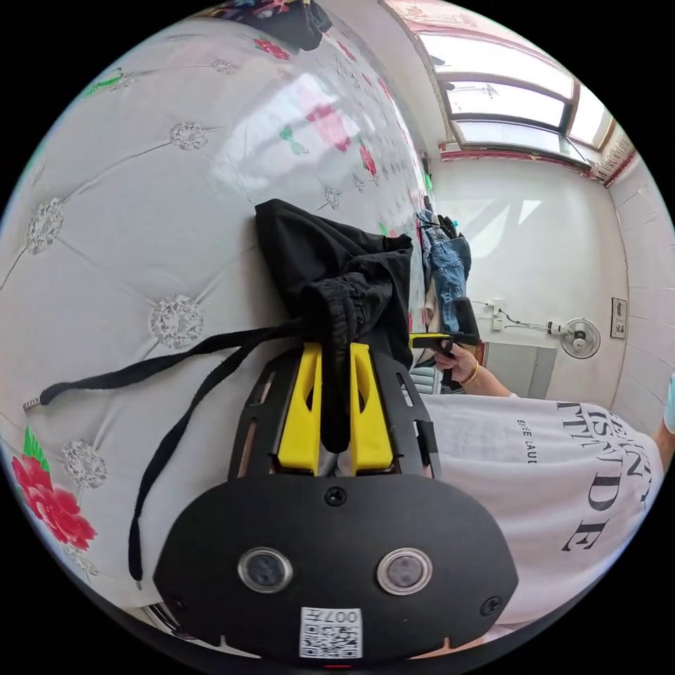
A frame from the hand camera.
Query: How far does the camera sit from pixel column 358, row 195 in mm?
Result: 251 mm
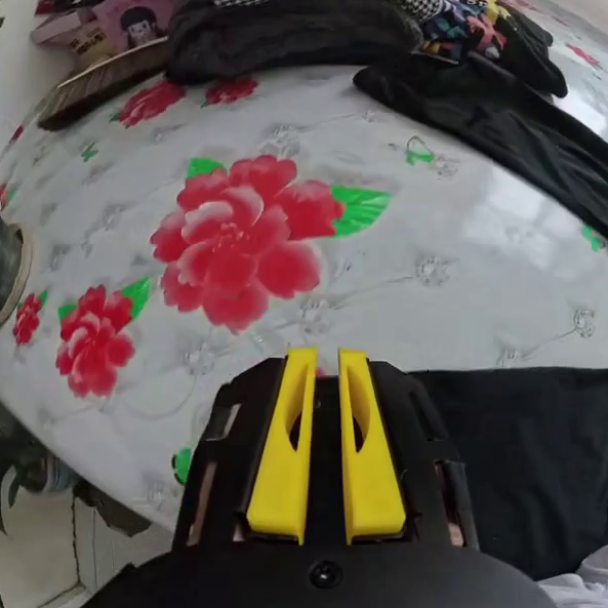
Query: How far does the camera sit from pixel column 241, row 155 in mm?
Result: 348 mm
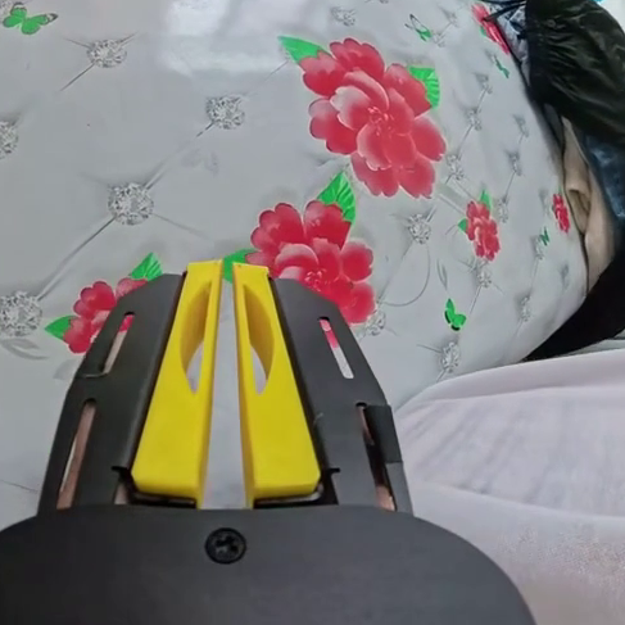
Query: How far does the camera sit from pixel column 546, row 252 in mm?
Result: 594 mm
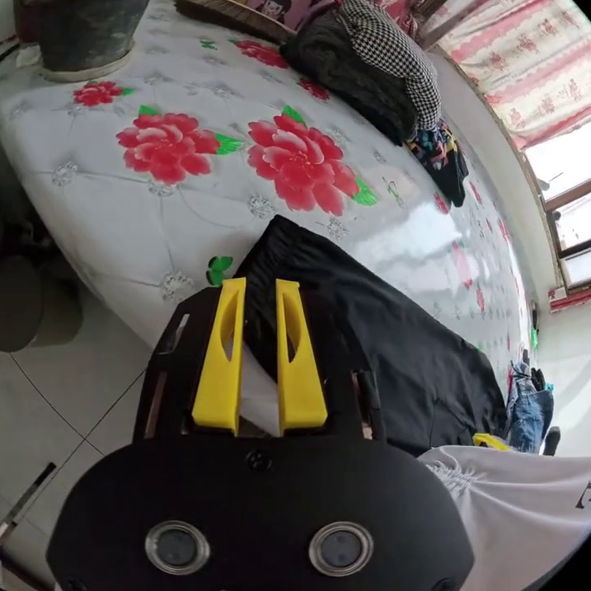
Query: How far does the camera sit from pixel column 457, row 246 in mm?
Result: 634 mm
